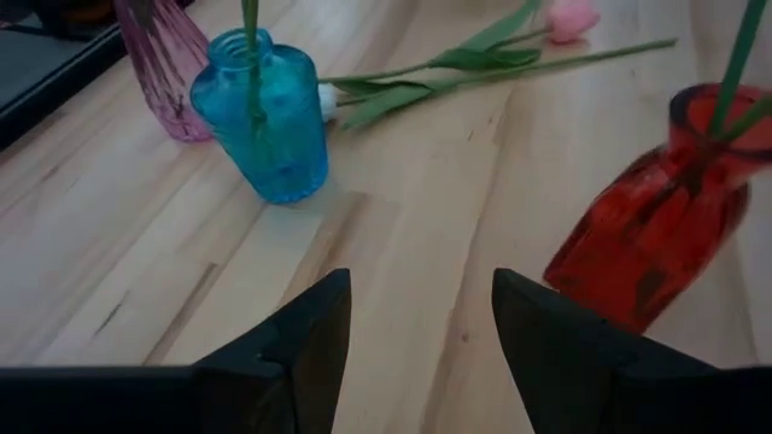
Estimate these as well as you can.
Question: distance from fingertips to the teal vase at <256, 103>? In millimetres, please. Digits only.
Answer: 160

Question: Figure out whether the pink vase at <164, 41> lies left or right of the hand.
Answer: left

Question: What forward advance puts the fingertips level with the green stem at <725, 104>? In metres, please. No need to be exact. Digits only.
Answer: 0.03

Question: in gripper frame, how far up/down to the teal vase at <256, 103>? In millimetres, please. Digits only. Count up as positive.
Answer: +43

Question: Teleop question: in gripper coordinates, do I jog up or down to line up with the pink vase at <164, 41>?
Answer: up

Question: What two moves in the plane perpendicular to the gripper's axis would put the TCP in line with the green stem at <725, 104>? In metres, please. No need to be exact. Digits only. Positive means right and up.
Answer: [+0.10, +0.05]

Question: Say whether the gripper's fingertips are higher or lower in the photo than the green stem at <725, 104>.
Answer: lower

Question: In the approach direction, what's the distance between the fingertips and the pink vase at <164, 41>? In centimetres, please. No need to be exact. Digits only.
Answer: 20

